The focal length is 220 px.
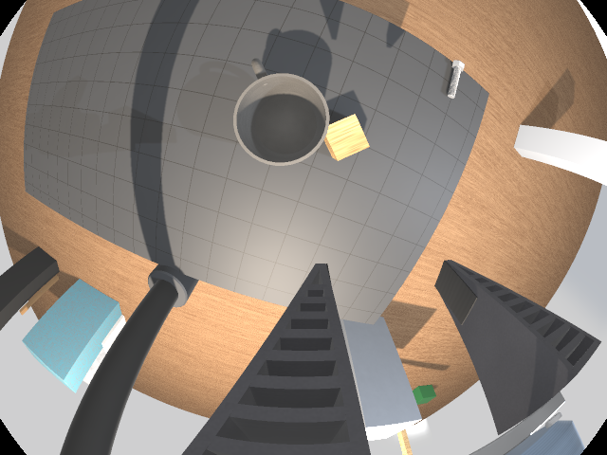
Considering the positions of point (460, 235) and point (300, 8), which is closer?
point (300, 8)

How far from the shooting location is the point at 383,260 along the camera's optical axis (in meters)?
0.361

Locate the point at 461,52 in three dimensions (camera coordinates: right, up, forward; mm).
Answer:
(973, 1078, 822)

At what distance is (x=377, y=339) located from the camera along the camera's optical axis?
1325 mm

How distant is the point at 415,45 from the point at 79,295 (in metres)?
2.690

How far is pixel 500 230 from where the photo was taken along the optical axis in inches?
51.92

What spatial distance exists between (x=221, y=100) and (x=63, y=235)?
7.846 feet

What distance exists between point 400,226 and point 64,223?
245.8 cm

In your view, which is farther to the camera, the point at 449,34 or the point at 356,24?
the point at 449,34

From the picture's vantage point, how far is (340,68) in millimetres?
243

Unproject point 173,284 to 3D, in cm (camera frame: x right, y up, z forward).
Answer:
(-23.7, -10.4, 34.9)

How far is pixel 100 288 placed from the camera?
4.784 feet

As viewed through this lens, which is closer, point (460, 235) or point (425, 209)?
point (425, 209)

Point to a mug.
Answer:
[280,118]

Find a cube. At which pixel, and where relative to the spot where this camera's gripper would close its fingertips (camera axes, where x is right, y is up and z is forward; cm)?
[345, 137], offset (0.8, 12.8, 14.1)

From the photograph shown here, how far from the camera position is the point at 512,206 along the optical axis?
4.052ft

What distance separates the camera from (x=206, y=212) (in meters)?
0.319

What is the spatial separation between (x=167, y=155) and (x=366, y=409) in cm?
125.3

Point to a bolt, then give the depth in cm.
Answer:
(454, 78), 22.8 cm

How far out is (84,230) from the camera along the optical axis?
121.9 centimetres
